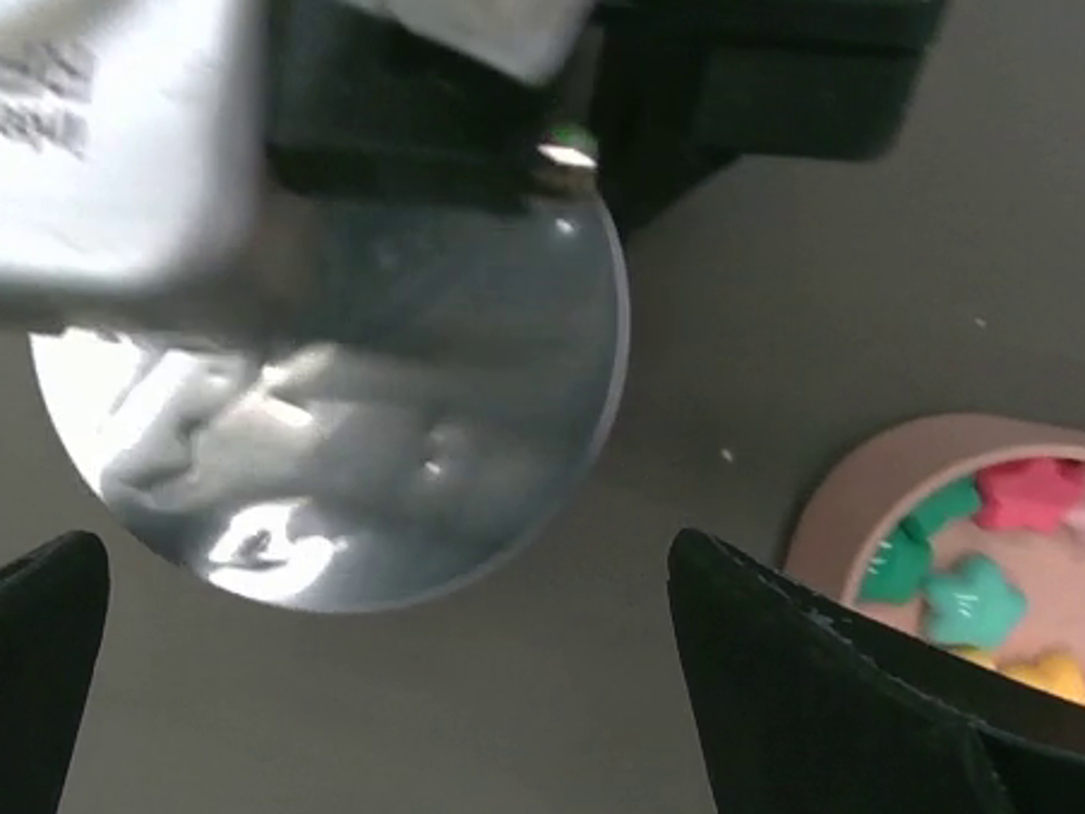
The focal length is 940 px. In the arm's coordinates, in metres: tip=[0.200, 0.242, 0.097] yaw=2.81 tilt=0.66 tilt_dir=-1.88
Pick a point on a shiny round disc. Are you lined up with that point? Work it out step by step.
Shiny round disc: at (349, 455)
Where the gripper would land, going straight down: (386, 555)
Error right in the picture ≈ -0.004 m
Error up in the picture ≈ 0.019 m
Picture right, in the arm's axes = (cos(yaw), sin(yaw)) = (cos(2.81), sin(2.81)) = (-0.946, 0.326)
Picture up, in the arm's axes = (-sin(yaw), cos(yaw)) = (-0.326, -0.946)
Move = error right × picture right + error up × picture up = -0.004 × (-0.946, 0.326) + 0.019 × (-0.326, -0.946) = (-0.002, -0.019) m
New position = tip + move = (0.200, 0.242) + (-0.002, -0.019) = (0.198, 0.223) m
Length of the move = √((-0.002)² + (-0.019)²) = 0.019 m
Lined up (within 0.02 m)? 0.019 < 0.02, so yes
